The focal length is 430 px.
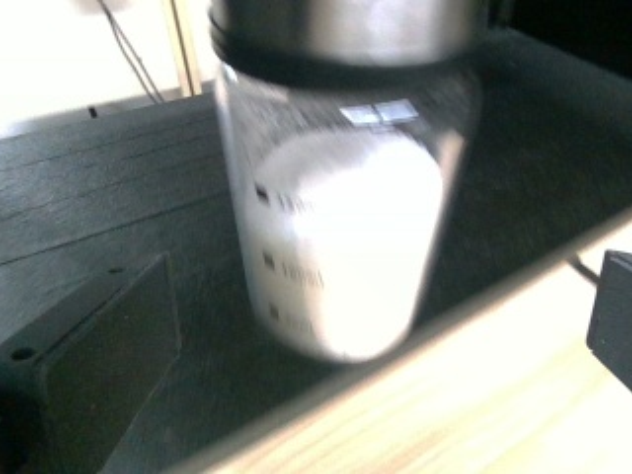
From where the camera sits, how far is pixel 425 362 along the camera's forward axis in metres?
0.30

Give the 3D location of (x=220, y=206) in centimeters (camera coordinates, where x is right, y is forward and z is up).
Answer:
(-7.2, 33.1, 2.3)

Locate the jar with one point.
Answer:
(340, 237)

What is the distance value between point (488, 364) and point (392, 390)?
74mm

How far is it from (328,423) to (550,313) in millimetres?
196

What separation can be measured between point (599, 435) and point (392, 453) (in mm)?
132

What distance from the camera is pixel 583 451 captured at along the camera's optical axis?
251mm

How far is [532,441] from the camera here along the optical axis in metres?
0.26

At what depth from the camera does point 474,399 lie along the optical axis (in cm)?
27.7

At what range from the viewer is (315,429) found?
265mm

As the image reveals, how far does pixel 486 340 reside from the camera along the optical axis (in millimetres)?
311

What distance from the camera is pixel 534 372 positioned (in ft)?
0.95

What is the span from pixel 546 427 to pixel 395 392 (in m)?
0.10

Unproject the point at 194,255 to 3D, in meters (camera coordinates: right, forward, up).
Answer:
(-0.082, 0.295, -0.013)

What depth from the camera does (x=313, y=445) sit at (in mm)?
259
